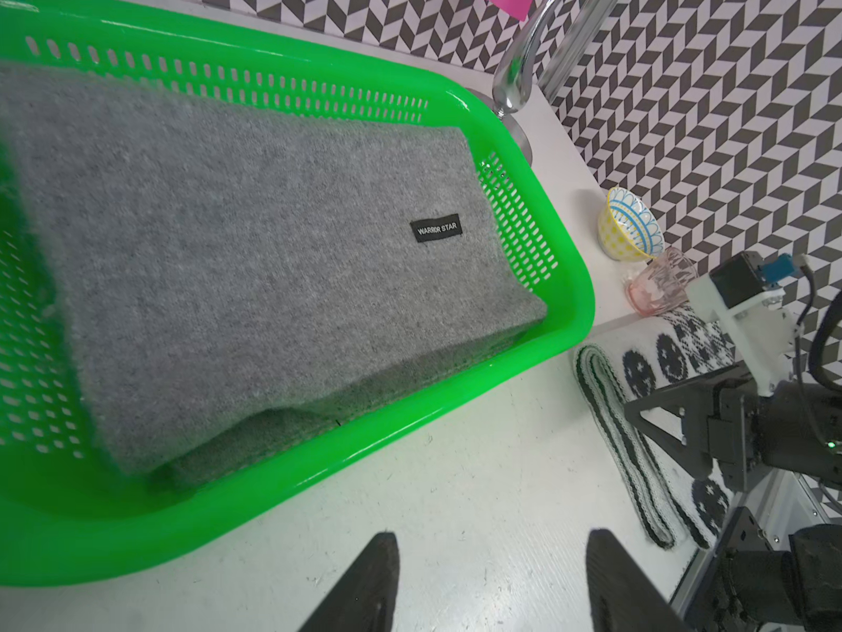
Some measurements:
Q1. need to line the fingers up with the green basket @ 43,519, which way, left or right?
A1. left

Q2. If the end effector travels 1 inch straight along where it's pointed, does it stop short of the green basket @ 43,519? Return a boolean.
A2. false

